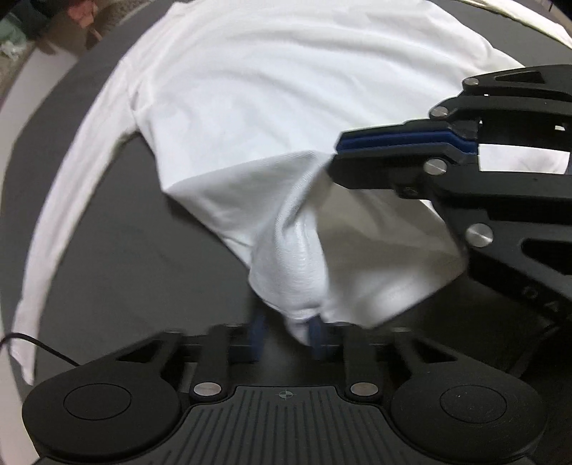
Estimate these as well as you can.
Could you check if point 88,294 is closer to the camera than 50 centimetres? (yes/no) Yes.
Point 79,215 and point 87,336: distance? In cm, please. Around 13.3 centimetres.
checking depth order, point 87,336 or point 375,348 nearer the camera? Point 375,348.
